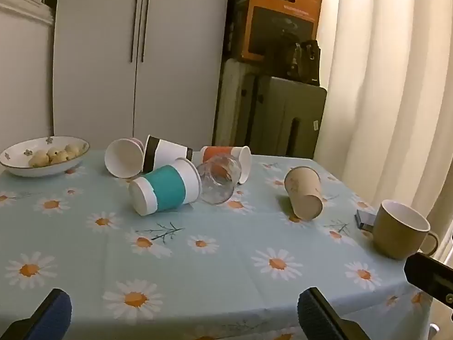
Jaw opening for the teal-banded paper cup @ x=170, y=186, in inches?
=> Something like 2.4 inches.
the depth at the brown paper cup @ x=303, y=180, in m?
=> I'd say 0.460 metres.
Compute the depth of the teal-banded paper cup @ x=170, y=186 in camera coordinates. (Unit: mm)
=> Looks like 405 millimetres.
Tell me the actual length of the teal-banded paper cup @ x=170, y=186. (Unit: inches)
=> Probably 4.2 inches.
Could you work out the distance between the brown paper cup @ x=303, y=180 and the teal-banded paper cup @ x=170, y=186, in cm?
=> It comes to 23.2 centimetres.
